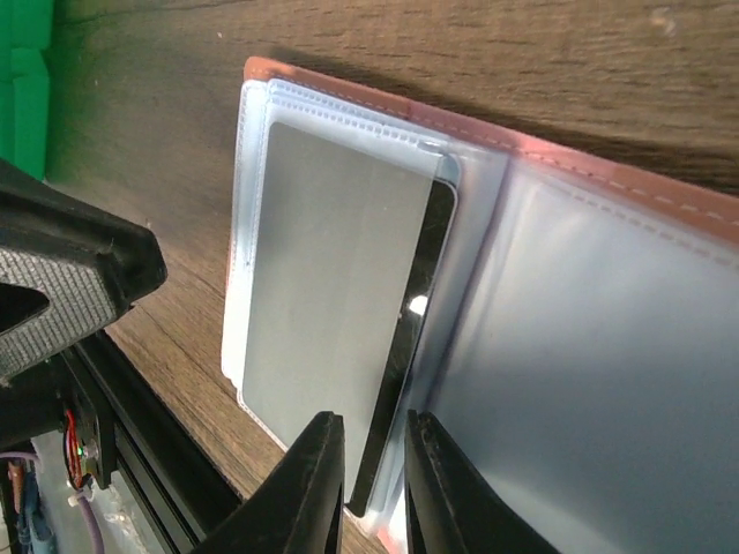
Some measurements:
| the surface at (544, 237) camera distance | 7 centimeters |
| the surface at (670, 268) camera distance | 6 centimeters |
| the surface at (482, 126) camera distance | 8 centimeters |
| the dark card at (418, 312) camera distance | 9 centimeters |
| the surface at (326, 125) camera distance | 9 centimeters |
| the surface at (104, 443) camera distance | 30 centimeters |
